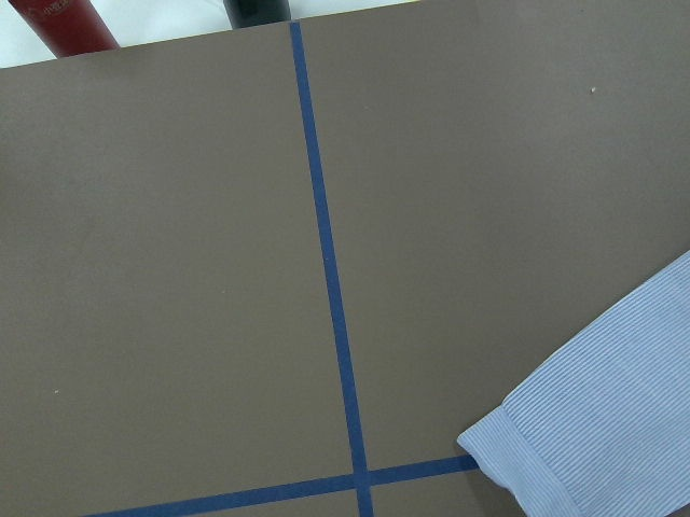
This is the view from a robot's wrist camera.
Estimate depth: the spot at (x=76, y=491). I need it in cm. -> 35.9
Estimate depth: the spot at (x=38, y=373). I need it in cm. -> 38.5
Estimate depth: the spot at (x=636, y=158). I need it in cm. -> 41.9
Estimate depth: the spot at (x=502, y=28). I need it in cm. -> 46.1
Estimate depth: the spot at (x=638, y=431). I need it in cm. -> 35.3
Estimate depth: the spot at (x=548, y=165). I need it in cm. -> 42.0
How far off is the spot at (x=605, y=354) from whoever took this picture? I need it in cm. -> 37.3
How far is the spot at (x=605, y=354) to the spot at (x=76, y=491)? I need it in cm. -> 39.9
